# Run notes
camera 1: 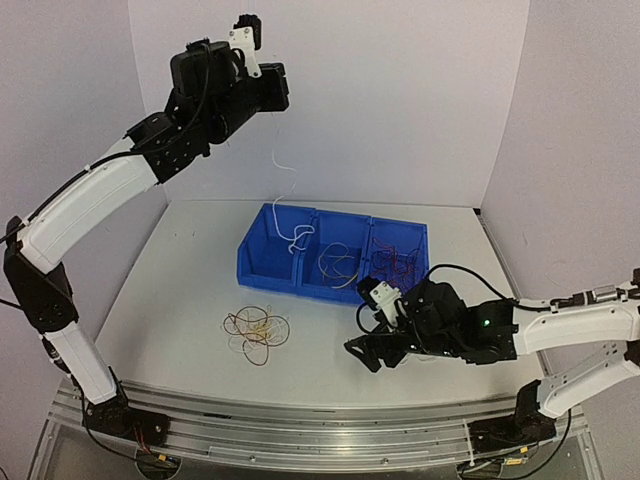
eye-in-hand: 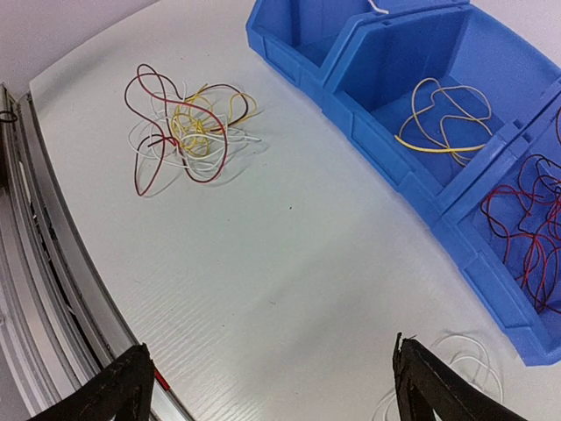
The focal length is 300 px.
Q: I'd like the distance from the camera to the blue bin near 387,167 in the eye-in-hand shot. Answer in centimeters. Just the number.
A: 24.2
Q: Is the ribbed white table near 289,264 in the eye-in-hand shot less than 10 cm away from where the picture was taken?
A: no
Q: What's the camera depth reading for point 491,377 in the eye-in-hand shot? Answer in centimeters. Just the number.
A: 18.4
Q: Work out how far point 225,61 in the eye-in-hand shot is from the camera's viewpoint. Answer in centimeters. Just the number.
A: 37.1
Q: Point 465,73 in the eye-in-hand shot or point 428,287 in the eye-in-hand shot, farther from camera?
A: point 465,73 in the eye-in-hand shot
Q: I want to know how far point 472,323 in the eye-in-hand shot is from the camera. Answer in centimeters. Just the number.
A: 20.9
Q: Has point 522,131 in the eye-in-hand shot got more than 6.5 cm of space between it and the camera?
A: yes
